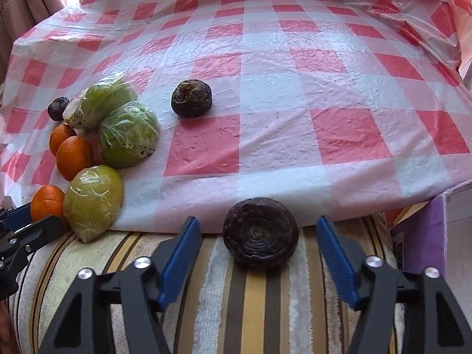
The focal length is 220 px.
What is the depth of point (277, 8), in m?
0.331
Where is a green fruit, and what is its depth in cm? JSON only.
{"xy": [129, 132], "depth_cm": 14.2}
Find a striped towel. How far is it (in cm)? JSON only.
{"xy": [278, 329], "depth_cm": 8.5}
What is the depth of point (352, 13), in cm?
32.3
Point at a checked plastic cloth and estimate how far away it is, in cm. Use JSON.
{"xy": [328, 54], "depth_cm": 22.0}
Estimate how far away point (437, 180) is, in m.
0.125
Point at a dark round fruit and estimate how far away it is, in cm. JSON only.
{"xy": [260, 230], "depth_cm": 10.8}
